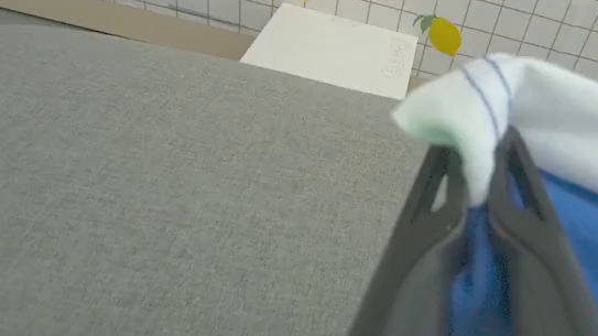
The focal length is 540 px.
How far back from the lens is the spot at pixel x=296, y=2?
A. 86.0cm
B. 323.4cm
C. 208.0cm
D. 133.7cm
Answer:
A
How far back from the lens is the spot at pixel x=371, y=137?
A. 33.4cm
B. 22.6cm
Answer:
A
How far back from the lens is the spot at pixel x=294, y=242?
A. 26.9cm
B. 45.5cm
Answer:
A
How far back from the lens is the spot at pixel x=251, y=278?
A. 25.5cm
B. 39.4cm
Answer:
A
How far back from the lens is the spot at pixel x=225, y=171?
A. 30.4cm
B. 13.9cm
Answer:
A
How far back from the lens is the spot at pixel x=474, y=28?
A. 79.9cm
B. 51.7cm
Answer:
A
